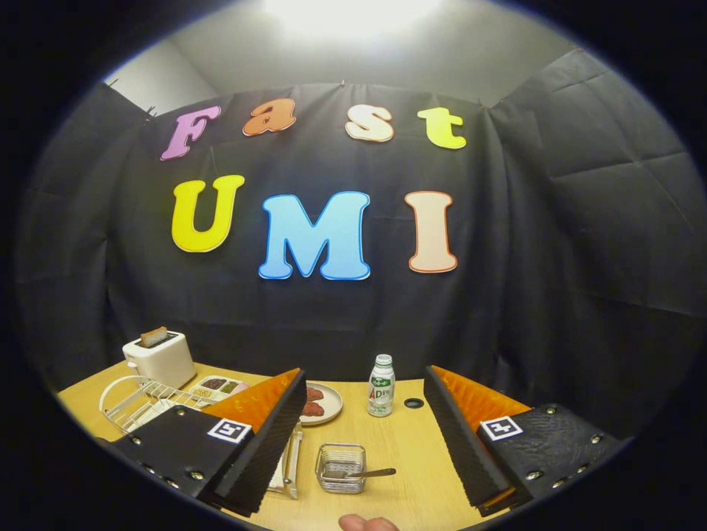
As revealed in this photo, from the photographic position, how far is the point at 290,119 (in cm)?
73.8

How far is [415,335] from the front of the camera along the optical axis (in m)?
0.71

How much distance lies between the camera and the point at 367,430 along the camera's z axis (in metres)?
0.42

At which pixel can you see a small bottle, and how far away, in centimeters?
[381, 386], 45.6 centimeters

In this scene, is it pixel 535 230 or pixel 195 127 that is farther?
pixel 195 127

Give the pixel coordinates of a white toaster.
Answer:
[159, 357]

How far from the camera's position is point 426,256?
71.9 cm

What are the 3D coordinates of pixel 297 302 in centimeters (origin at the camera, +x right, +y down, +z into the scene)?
(-17.0, 12.4, 70.5)

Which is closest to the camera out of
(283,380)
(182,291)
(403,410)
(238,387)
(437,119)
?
(283,380)

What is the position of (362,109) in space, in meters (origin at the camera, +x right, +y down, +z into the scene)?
(0.024, -0.696, 0.752)

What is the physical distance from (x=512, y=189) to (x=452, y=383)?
0.89 meters

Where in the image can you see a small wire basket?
(339, 467)

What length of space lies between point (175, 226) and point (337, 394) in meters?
0.83

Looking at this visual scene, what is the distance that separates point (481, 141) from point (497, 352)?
3.101 feet

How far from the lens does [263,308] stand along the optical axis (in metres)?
0.70

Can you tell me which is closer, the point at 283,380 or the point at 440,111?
the point at 283,380

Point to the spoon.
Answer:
(373, 473)

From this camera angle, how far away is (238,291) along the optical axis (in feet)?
2.31

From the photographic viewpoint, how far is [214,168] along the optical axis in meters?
0.71

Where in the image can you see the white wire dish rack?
[136,402]

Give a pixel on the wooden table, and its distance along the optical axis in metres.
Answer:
(405, 450), 0.336 metres

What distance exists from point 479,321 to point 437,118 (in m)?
0.91

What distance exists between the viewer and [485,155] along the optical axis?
0.74 m
